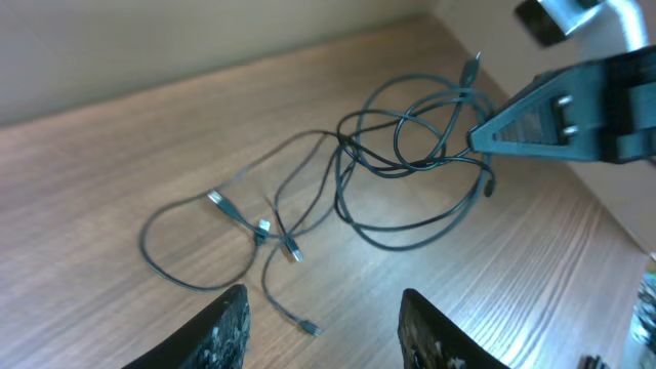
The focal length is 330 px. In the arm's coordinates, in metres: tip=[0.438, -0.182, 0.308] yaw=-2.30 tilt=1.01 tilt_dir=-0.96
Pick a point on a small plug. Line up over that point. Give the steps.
Small plug: pixel (309, 326)
Where the gripper would land: (223, 353)
Offset right in the image ~ 0.096 m
Offset up in the image ~ 0.032 m
Image right, in the arm's axes = (cos(yaw), sin(yaw)) = (cos(-2.30), sin(-2.30)) = (-0.666, -0.746)
Image up, in the arm's axes = (-sin(yaw), cos(yaw)) = (0.746, -0.666)
Move = offset right * image right + offset up * image up = 0.096 * (-0.666, -0.746) + 0.032 * (0.746, -0.666) = (-0.040, -0.093) m
Target = tip + move = (0.438, -0.182) + (-0.040, -0.093) = (0.398, -0.275) m
Length of the move = sqrt((-0.040)**2 + (-0.093)**2) = 0.101 m
Lined up to begin with (within 0.02 m)? 0.101 >= 0.02, so no
